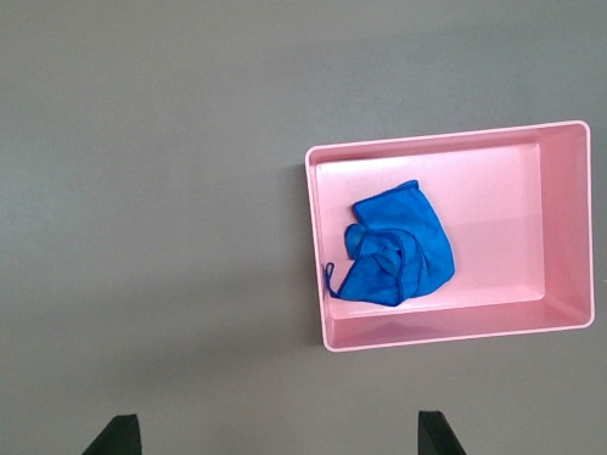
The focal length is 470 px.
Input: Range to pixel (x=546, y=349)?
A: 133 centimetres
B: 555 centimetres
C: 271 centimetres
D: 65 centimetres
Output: D
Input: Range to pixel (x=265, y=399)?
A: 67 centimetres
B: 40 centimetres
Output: A
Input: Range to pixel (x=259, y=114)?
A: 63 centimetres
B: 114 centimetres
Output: A
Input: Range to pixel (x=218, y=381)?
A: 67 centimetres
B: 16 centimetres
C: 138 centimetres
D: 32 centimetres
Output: A
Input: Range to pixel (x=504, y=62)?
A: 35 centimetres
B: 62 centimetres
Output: B
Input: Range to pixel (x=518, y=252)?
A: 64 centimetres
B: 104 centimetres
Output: A
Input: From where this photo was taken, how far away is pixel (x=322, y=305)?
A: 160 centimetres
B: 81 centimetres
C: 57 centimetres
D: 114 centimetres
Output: C
